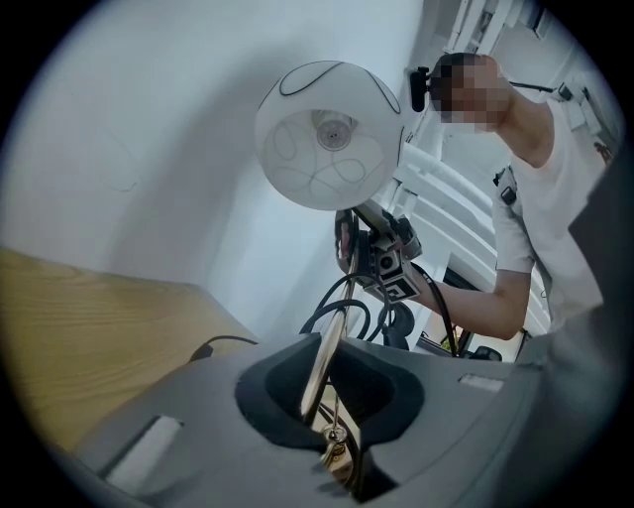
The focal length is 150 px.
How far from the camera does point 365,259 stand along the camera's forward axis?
212 millimetres

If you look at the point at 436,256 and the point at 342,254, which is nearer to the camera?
the point at 342,254

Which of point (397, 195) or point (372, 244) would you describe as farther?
point (397, 195)

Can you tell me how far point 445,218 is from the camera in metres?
1.22

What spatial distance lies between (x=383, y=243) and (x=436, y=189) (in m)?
1.32

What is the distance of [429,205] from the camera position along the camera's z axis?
1225mm

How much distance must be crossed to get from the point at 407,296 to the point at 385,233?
0.10m

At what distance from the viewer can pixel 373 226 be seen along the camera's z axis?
209 millimetres

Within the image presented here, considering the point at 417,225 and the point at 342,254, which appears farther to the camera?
the point at 417,225

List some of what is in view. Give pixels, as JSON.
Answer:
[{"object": "heavy shade", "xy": [332, 133]}]

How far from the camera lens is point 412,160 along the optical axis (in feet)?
3.01

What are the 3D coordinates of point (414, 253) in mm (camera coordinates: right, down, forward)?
(155, -2, 218)

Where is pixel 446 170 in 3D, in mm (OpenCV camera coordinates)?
(967, -642, 838)

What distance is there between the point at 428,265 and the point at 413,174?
0.86 m

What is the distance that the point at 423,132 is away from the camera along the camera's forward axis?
1165 mm

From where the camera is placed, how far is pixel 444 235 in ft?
4.31

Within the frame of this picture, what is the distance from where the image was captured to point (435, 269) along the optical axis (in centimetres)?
124.9

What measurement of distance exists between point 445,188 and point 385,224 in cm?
139.6
